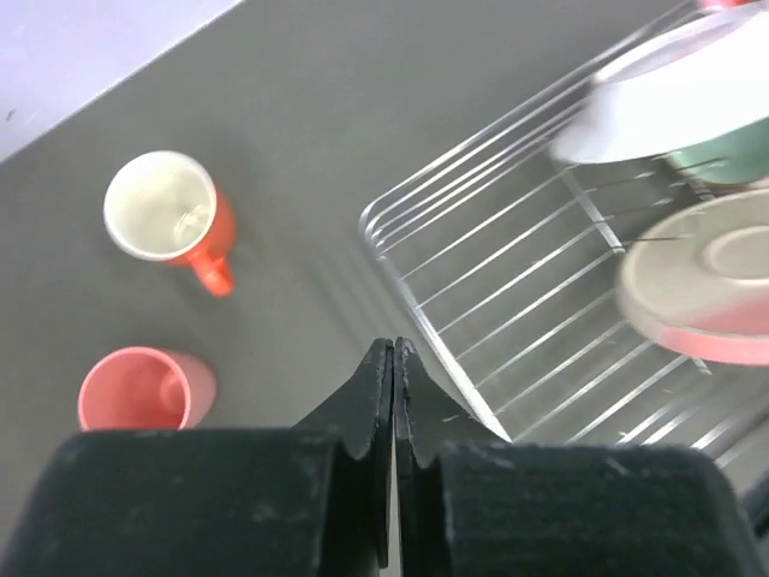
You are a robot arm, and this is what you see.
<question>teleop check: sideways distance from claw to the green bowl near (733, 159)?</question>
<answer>30.5 centimeters right, approximately.</answer>
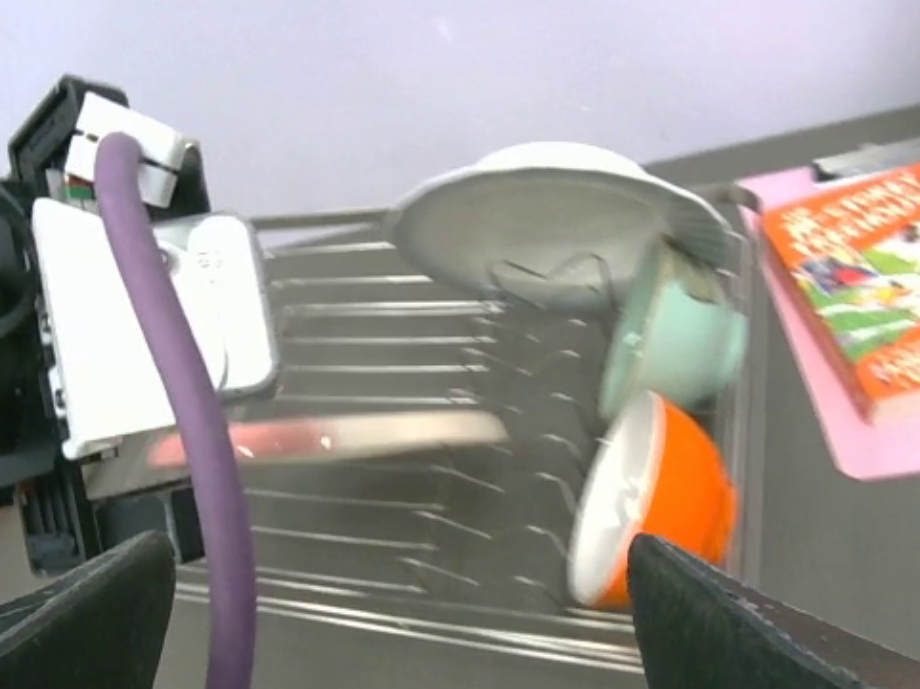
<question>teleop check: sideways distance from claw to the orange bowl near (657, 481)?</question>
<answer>11.2 centimeters right, approximately.</answer>
